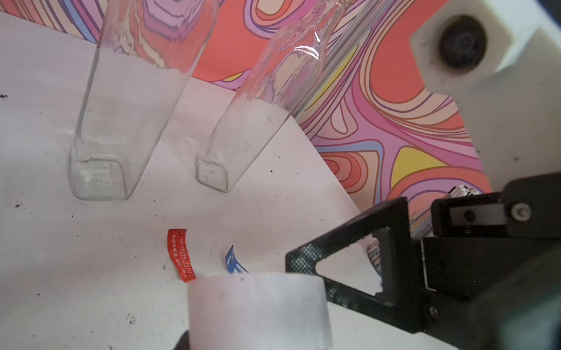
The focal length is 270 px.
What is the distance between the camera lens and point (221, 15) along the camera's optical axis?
53.1 centimetres

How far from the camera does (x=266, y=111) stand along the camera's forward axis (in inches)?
12.12

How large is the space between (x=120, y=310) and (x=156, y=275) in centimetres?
4.1

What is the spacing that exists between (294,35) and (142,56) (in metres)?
0.152

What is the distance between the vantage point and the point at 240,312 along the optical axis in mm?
70

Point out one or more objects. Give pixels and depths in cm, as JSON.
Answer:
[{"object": "blue label", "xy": [235, 262], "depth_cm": 30.2}, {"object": "red label", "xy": [180, 255], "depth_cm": 26.3}]

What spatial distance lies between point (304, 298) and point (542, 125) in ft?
0.380

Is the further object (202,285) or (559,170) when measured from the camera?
(559,170)

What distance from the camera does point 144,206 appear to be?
0.273m

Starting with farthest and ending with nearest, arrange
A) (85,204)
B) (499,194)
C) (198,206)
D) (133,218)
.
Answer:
1. (198,206)
2. (133,218)
3. (85,204)
4. (499,194)

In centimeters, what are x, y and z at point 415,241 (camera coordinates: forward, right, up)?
(16.1, 7.4, -3.5)

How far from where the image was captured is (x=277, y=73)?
11.32 inches

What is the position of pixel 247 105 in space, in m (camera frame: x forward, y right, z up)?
(0.313, -0.039, 0.074)

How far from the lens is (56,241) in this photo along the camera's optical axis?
0.196 meters

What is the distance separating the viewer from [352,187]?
2.476ft

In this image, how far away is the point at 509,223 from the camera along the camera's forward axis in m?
0.125

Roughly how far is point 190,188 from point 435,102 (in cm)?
56.9

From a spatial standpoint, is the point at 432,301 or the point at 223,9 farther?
the point at 223,9
